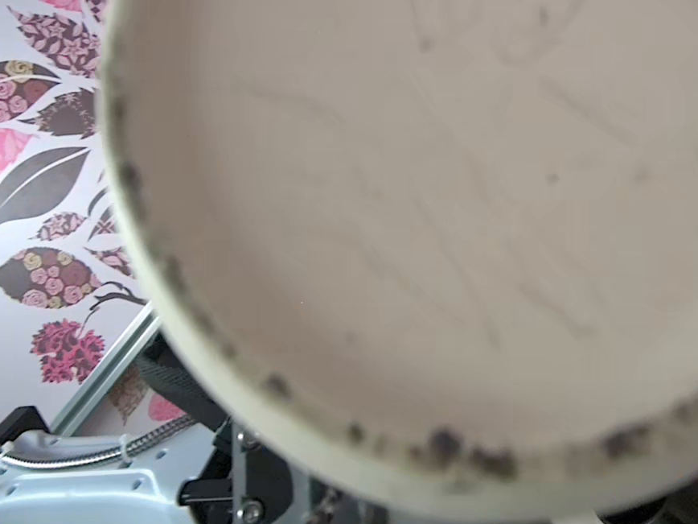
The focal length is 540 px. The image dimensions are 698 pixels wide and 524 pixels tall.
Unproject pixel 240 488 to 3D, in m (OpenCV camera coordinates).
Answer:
(-0.034, 0.070, 0.208)

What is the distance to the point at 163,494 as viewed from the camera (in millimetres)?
354

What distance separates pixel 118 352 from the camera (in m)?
0.78

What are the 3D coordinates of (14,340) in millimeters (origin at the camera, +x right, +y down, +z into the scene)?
(-411, 82, 790)

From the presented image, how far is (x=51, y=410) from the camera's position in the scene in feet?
2.65

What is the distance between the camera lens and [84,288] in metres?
0.78

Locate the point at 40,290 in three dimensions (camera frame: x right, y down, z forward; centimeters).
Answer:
(-37.9, 2.4, 77.7)

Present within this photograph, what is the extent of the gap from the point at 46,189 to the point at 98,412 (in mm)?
276

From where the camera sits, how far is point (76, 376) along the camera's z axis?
0.80 metres

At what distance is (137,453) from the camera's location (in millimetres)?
384

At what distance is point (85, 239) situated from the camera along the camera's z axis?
765 millimetres

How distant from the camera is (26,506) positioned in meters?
0.41

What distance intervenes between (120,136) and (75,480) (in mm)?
387

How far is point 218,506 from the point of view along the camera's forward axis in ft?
1.10
